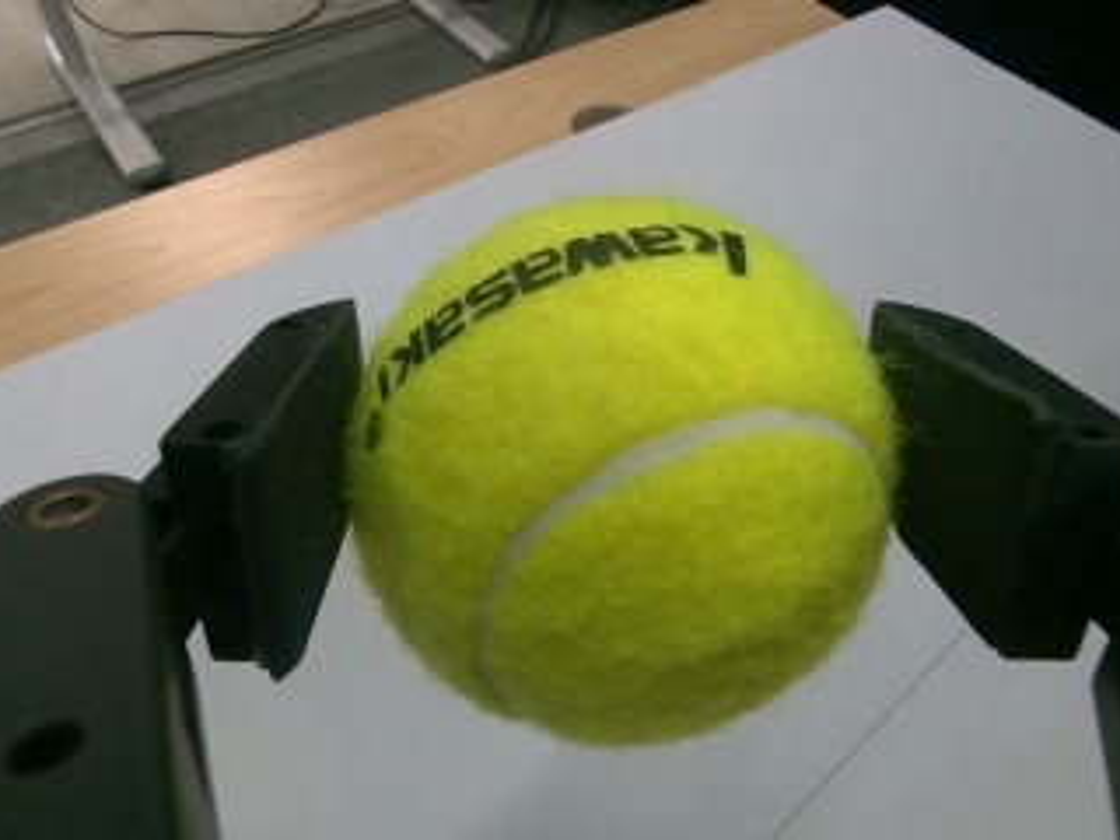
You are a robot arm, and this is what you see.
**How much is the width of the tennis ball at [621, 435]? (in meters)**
0.067 m

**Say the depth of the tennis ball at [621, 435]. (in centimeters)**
7.7 cm

